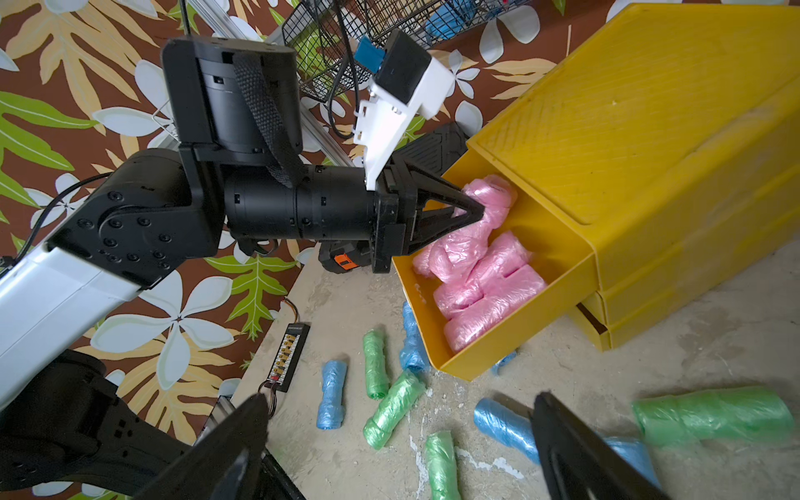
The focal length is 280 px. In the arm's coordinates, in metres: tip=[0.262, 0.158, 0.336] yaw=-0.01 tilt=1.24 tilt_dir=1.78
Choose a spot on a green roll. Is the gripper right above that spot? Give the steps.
Green roll: pixel (715, 415)
Going straight down, the gripper lands at: (564, 480)
Gap right in the image ≈ 0.141 m
Gap up in the image ≈ 0.035 m
Image right, in the arm's axes = (cos(yaw), sin(yaw)) = (cos(-0.01), sin(-0.01)) = (1.000, -0.010)
Image up, in the arm's axes = (-sin(yaw), cos(yaw)) = (0.010, 1.000)
Move = gap right · image right + gap up · image up = 0.141 · (1.000, -0.010) + 0.035 · (0.010, 1.000) = (0.141, 0.034) m
Goal = tip + move = (0.262, 0.158) + (0.141, 0.034) = (0.403, 0.192) m
Distance to move = √(0.141² + 0.034²) = 0.145 m
Lined up (within 0.02 m)? 0.145 ≥ 0.02, so no
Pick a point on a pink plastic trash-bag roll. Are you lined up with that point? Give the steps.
Pink plastic trash-bag roll: pixel (512, 290)
Going straight down, the gripper lands at: (564, 480)
Gap right in the image ≈ 0.028 m, after correcting for the viewing angle (in raw pixels, the point is left of the landing spot)
Gap up in the image ≈ 0.112 m
Image right, in the arm's axes = (cos(yaw), sin(yaw)) = (cos(-0.01), sin(-0.01)) = (1.000, -0.010)
Image up, in the arm's axes = (-sin(yaw), cos(yaw)) = (0.010, 1.000)
Move = gap right · image right + gap up · image up = 0.028 · (1.000, -0.010) + 0.112 · (0.010, 1.000) = (0.029, 0.112) m
Goal = tip + move = (0.262, 0.158) + (0.029, 0.112) = (0.291, 0.270) m
Distance to move = √(0.029² + 0.112²) = 0.116 m
Lined up (within 0.02 m)? 0.116 ≥ 0.02, so no
